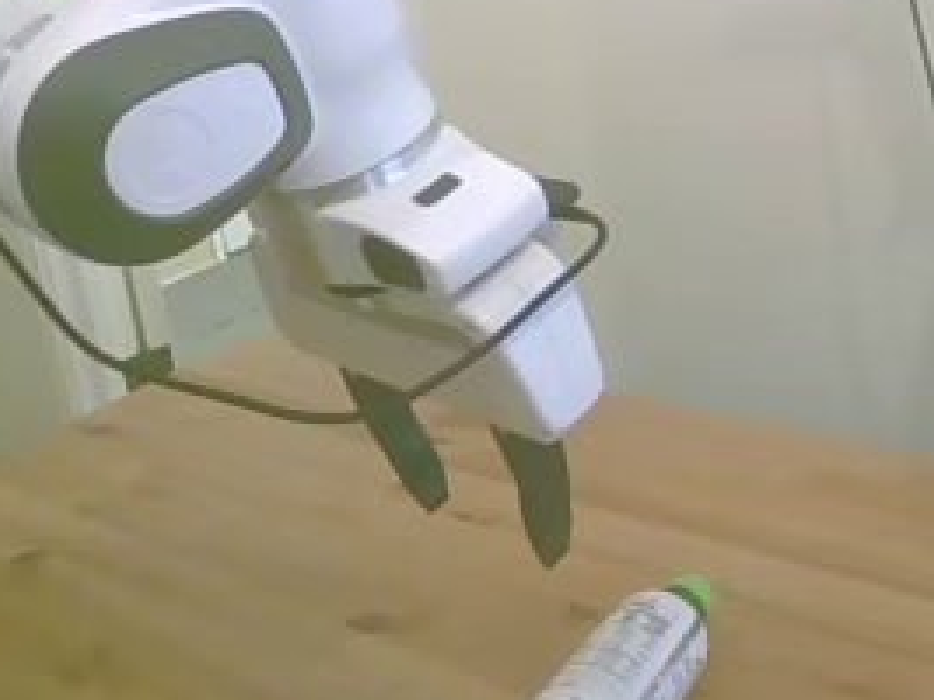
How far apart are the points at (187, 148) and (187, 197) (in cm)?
1.8
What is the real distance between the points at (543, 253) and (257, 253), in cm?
17.4
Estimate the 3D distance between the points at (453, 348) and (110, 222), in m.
0.16
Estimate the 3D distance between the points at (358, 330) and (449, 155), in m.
0.11
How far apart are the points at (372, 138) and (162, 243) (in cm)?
9.8
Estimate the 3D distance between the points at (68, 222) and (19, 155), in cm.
2.8
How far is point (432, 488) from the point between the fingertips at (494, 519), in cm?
4.2
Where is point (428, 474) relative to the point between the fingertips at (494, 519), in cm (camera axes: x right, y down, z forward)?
-3.4, -1.8, 2.2
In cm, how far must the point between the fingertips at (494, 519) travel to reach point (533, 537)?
4.9
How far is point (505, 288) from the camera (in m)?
0.55
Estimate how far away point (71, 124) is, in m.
0.47
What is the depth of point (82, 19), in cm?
49.4
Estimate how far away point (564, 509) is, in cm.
64.1
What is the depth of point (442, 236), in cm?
53.6
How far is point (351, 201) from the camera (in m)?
0.56
